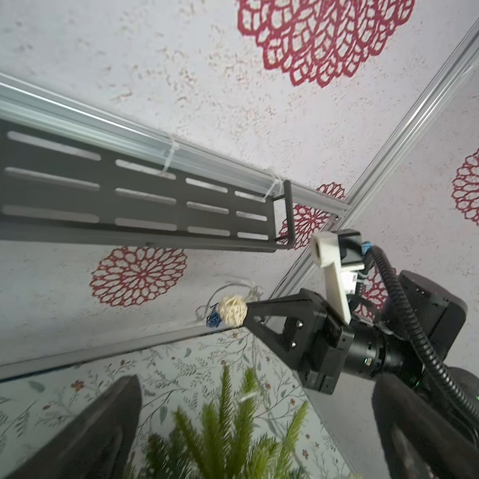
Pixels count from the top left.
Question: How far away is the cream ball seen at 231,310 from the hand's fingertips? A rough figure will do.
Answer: Around 171 mm

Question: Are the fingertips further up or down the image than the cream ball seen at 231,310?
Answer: Down

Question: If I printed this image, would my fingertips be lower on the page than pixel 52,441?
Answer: No

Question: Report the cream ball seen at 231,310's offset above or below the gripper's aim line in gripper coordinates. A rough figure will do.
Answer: 91 mm down

